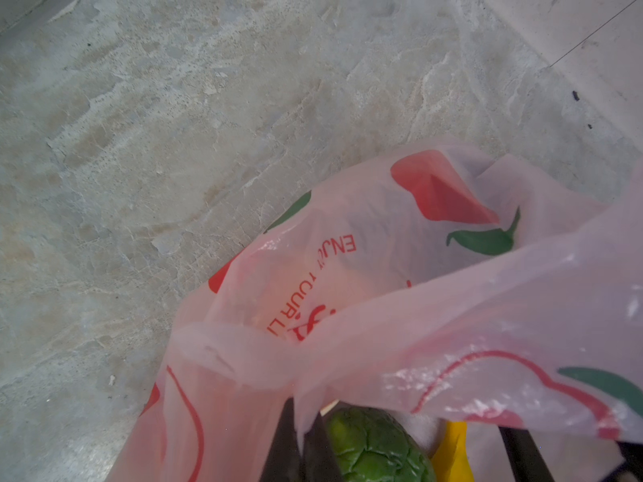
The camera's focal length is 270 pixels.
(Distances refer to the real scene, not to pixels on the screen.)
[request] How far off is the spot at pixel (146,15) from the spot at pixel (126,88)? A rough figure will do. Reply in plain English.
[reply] I get 58 mm.
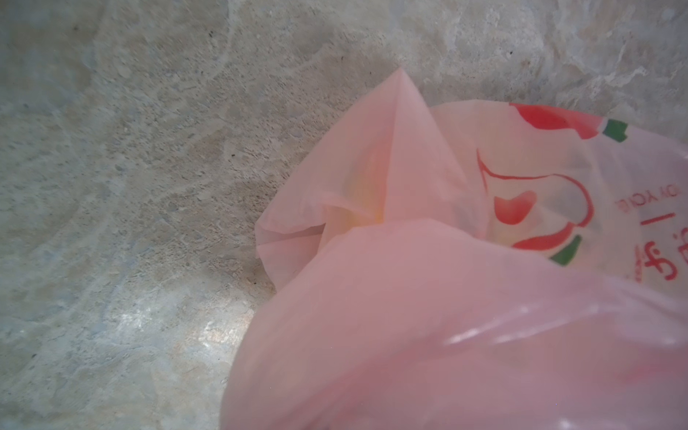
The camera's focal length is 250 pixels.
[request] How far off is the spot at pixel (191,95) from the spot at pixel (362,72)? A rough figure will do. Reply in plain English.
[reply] I get 102 mm.
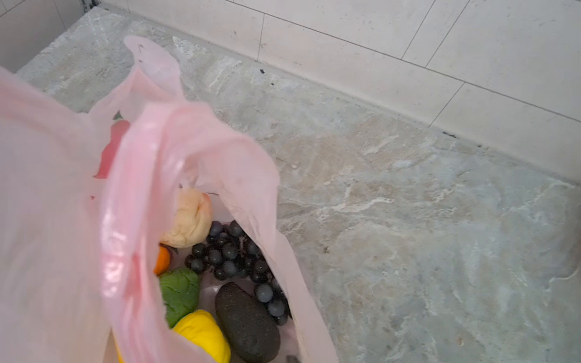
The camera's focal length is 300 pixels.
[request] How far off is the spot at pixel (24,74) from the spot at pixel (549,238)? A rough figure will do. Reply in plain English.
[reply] I get 854 mm.
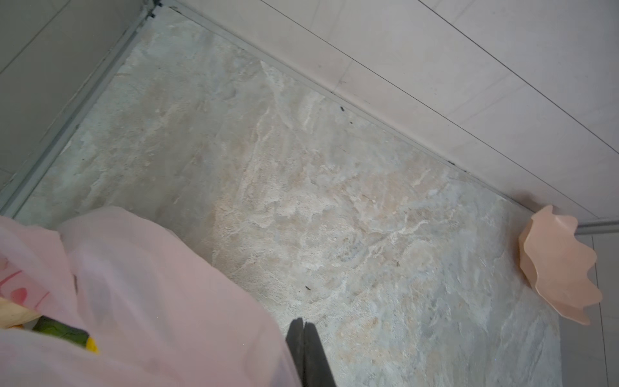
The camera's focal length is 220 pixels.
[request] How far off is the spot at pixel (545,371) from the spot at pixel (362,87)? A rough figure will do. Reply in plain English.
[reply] I get 762 mm.
